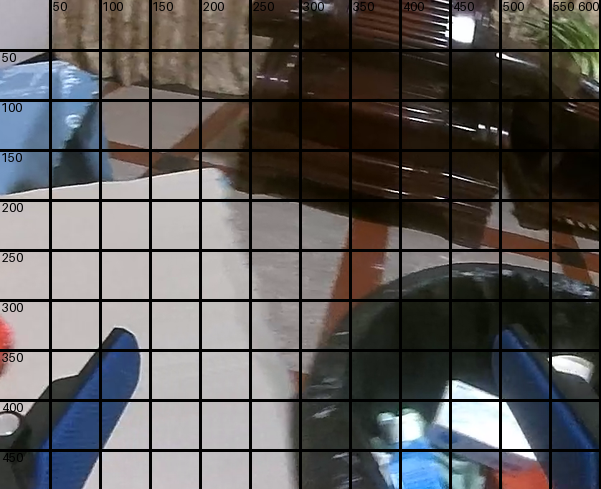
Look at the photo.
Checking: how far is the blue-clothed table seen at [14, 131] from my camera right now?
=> 21.9 inches.
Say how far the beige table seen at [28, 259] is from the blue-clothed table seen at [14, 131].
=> They're about 12.9 inches apart.
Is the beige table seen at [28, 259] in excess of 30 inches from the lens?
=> no
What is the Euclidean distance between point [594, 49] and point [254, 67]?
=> It comes to 59.4 inches.
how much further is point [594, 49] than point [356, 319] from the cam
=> Close to 34.0 inches.
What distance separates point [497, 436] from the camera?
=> Maybe 12.8 inches.
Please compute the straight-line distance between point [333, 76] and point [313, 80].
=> approx 4.7 inches
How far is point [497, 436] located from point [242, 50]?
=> About 79.3 inches, straight-line.
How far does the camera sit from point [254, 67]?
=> About 78.3 inches from the camera.
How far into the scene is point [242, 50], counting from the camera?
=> Roughly 77.0 inches.
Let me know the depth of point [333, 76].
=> Its depth is about 53.8 inches.
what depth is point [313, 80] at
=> 50.6 inches.
